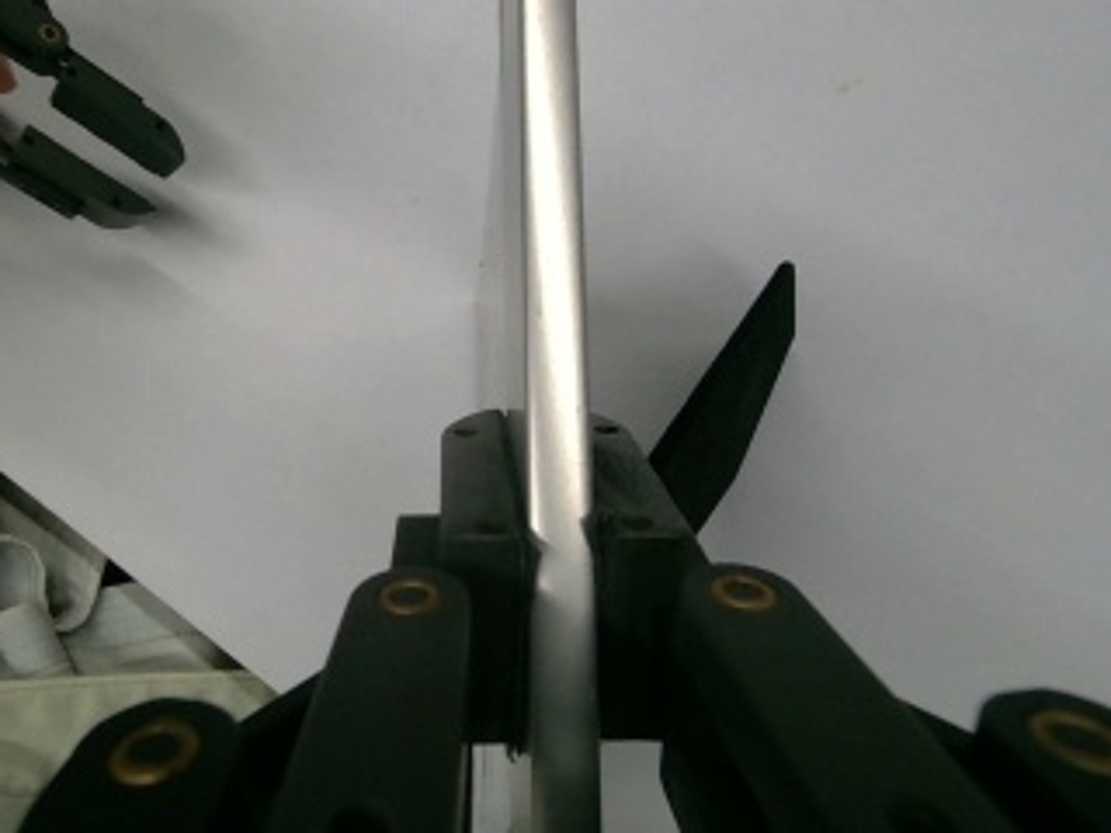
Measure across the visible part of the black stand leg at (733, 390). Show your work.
True size ≈ 1.9 cm
Opposite edges: (706, 372), (761, 408)
Size in pixels = √((761 − 706)² + (408 − 372)²) = 66 px
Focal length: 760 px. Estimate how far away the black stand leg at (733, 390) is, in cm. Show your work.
Depth = focal length × true size / size in pixels = 760 × 1.9 / 66 = 21.9 cm
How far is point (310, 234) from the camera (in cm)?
26.2
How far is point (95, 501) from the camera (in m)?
0.258
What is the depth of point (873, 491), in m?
0.215
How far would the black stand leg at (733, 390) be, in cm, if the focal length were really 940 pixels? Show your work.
Depth = focal length × true size / size in pixels = 940 × 1.9 / 66 = 27.1 cm
